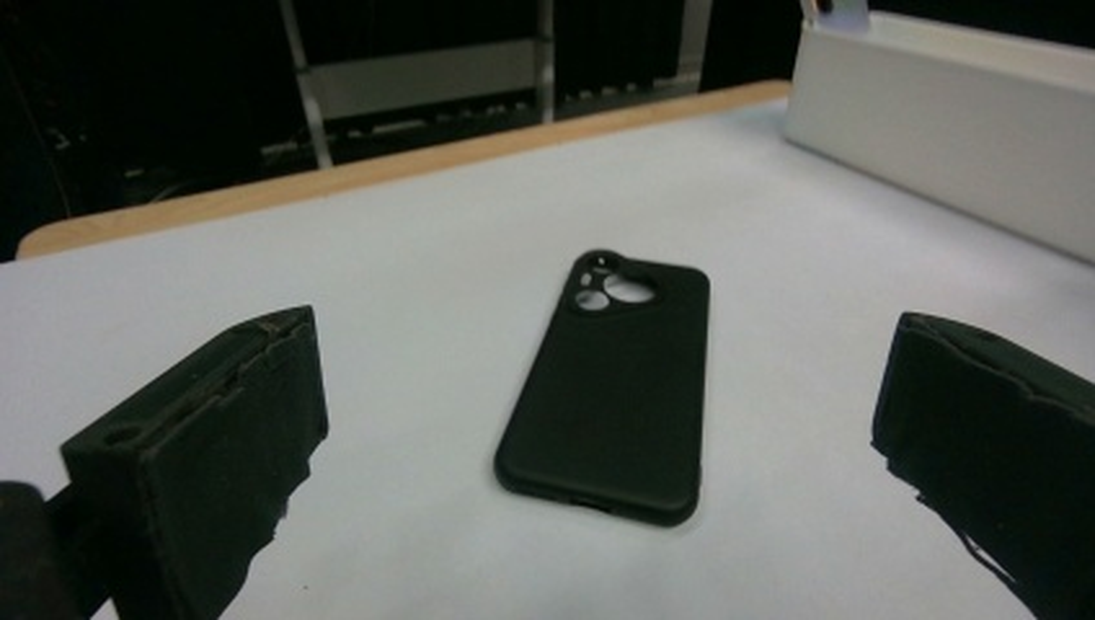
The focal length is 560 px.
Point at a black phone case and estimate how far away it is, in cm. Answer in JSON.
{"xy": [597, 448], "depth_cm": 21.9}
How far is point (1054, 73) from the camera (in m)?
0.395
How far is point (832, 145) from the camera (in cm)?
45.7
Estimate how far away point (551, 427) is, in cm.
22.7
